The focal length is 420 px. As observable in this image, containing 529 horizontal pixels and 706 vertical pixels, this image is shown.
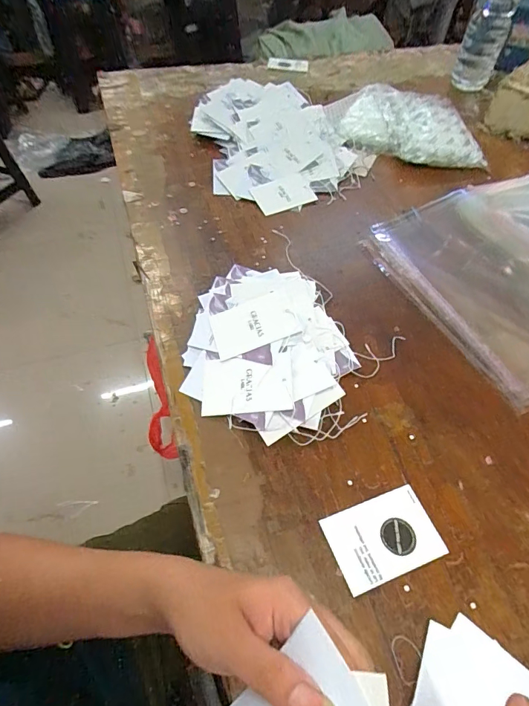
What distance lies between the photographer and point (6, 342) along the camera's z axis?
1416 millimetres

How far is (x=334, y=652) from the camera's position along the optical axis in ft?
0.675

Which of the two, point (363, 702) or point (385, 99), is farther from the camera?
point (385, 99)

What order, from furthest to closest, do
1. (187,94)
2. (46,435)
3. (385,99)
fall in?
1. (46,435)
2. (187,94)
3. (385,99)

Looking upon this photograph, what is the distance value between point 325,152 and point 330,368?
1.392 ft

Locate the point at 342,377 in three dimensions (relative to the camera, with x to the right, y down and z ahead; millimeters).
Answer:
(82, 26, 448)

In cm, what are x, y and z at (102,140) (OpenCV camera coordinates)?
(-72.3, -94.9, 189.2)

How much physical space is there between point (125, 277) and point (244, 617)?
4.789ft

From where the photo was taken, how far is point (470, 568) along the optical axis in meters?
0.342

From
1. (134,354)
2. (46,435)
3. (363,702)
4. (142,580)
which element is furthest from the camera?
(134,354)

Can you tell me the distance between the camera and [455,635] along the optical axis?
0.312 metres

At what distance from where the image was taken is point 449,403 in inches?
17.31

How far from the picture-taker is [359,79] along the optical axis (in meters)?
0.952

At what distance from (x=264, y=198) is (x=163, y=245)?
178 millimetres

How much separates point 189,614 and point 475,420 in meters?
0.324

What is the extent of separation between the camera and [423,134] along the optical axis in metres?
0.699

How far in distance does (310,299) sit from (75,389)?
1.003 m

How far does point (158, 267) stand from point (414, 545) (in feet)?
1.388

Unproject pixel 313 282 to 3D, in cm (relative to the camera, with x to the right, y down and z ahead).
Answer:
(6.1, -8.7, 52.7)

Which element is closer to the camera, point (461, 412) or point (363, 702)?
point (363, 702)

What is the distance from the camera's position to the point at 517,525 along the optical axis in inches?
14.46

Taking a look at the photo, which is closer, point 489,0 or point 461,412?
point 461,412

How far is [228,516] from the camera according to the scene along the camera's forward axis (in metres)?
0.361
